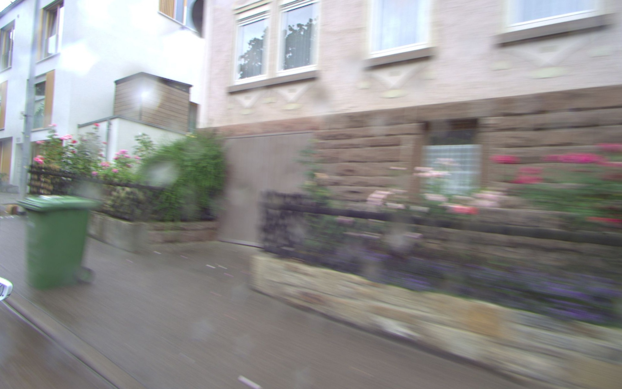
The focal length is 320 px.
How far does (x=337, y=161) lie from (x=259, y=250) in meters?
2.35

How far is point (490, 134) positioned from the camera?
4600mm

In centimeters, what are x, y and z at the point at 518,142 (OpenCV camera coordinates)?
(282, -80, 437)

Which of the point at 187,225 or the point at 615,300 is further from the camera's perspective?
the point at 187,225

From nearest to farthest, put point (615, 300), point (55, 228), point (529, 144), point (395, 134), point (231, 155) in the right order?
point (615, 300), point (55, 228), point (529, 144), point (395, 134), point (231, 155)

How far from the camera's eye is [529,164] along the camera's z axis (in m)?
4.34

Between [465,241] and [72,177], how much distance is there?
306 inches

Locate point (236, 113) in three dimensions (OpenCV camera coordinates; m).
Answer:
(-1.71, -1.93, 7.19)

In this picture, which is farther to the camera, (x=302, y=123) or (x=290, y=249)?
(x=302, y=123)

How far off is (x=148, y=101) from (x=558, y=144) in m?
12.5

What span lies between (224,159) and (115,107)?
8572mm

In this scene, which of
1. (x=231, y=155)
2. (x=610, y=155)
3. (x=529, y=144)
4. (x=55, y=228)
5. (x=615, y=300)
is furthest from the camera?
(x=231, y=155)

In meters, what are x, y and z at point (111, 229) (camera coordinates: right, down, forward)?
(-3.77, 0.49, 6.02)

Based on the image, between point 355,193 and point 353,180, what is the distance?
224 millimetres

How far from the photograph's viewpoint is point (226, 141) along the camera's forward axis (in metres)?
7.20

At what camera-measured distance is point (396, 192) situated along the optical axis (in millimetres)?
4222

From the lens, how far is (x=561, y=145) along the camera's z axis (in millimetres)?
4176

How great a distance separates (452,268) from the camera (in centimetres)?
307

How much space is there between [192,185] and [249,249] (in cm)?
172

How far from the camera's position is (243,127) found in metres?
6.97

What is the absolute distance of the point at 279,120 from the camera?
21.5 ft

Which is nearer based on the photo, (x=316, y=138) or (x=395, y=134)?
(x=395, y=134)

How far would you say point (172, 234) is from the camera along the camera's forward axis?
21.0 ft
